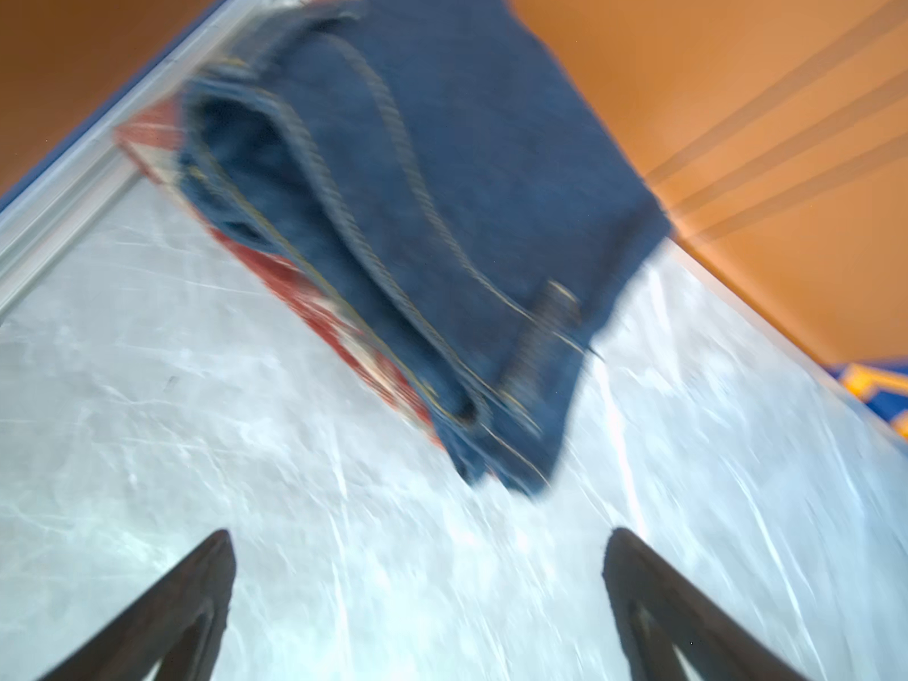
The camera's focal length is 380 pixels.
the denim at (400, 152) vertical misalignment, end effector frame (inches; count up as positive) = 3
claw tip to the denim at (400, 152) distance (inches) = 5
